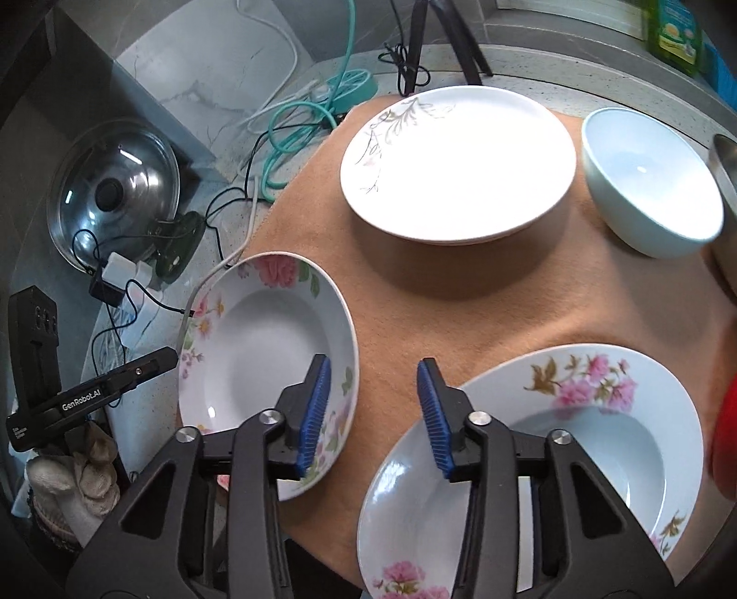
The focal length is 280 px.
distance the surface at (153, 445) to the surface at (207, 140) (metres): 0.475
range delta the surface at (210, 187) minus the surface at (207, 140) (metres): 0.096
measured distance the surface at (336, 372) to the surface at (486, 288) (metres): 0.101
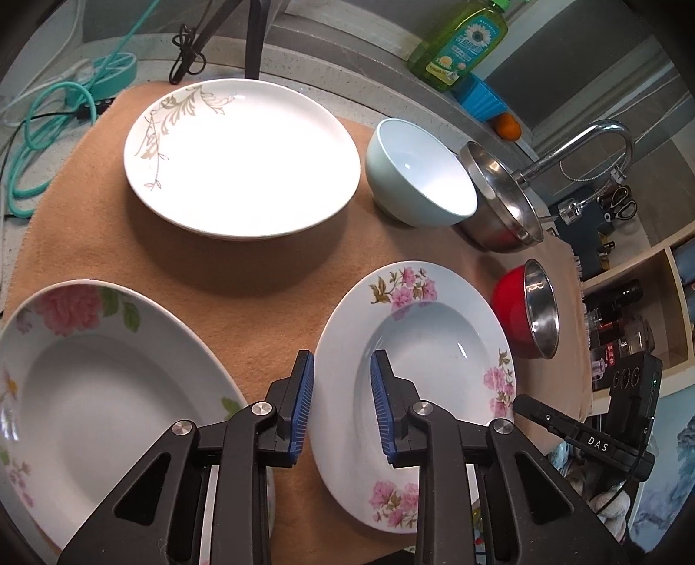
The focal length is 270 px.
distance the surface at (187, 114) to the surface at (341, 107) (metres): 0.255
range delta the surface at (341, 107) minus the surface at (337, 122) (metres): 0.135
measured distance the surface at (337, 122) to the surface at (480, 393) (metres): 0.272
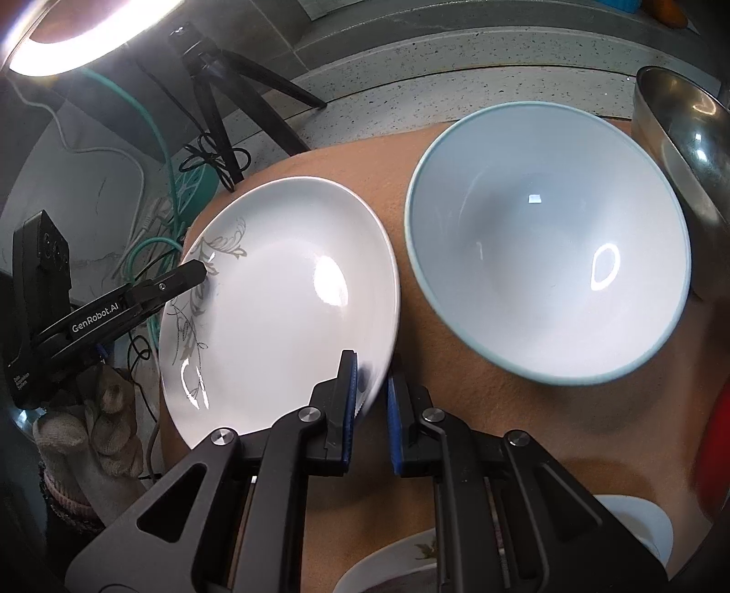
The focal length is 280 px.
distance the surface at (273, 114) to the surface at (454, 357) (metres): 0.221
range delta the surface at (252, 166) minus the surface at (454, 357) (metres): 0.187
measured distance the surface at (314, 238) to the surface at (252, 166) (metres): 0.227
